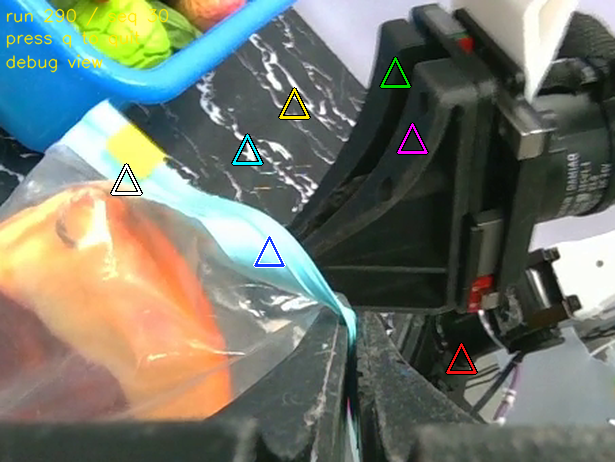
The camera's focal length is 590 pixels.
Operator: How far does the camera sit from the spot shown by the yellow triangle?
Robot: 24.6 in
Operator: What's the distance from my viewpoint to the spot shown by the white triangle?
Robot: 6.6 in
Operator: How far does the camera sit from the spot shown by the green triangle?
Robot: 7.7 in
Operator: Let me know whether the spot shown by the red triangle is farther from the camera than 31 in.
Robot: No
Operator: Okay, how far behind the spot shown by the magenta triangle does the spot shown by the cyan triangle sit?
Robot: 14.2 in
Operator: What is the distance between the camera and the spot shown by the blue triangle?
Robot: 5.6 in
